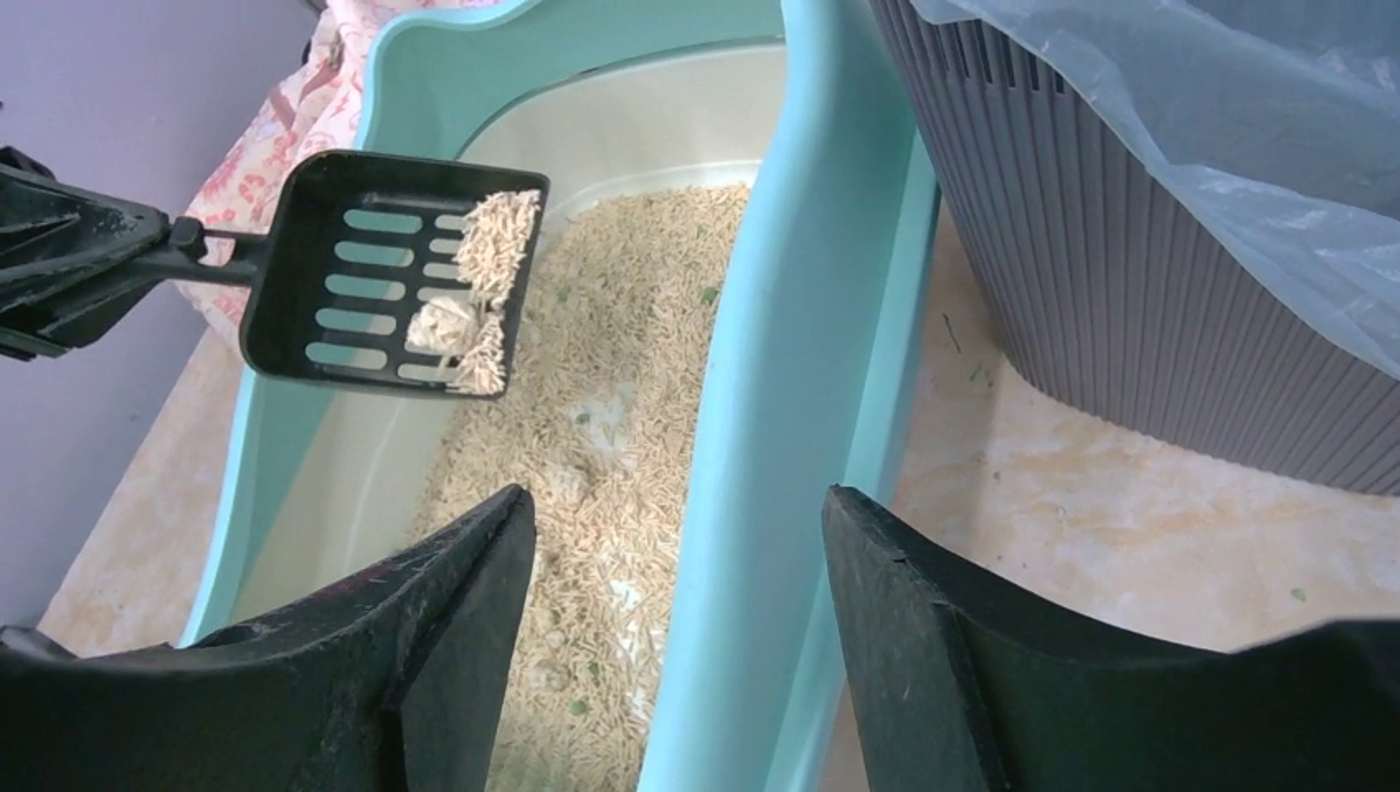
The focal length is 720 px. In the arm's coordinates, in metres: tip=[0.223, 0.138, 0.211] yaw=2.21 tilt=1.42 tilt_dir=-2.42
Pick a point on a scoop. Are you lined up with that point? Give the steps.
Scoop: pixel (347, 264)
Where the gripper would land if it went straight down: (892, 660)
Error right in the picture ≈ -0.170 m
Error up in the picture ≈ 0.141 m
Picture right, in the arm's axes = (cos(yaw), sin(yaw)) = (cos(2.21), sin(2.21)) = (-0.597, 0.803)
Picture up, in the arm's axes = (-sin(yaw), cos(yaw)) = (-0.803, -0.597)
Move = error right · picture right + error up · picture up = -0.170 · (-0.597, 0.803) + 0.141 · (-0.803, -0.597) = (-0.012, -0.221) m
New position = tip + move = (0.223, 0.138) + (-0.012, -0.221) = (0.211, -0.083) m
Length of the move = √((-0.012)² + (-0.221)²) = 0.221 m
Lined up (within 0.02 m)? 0.221 ≥ 0.02, so no
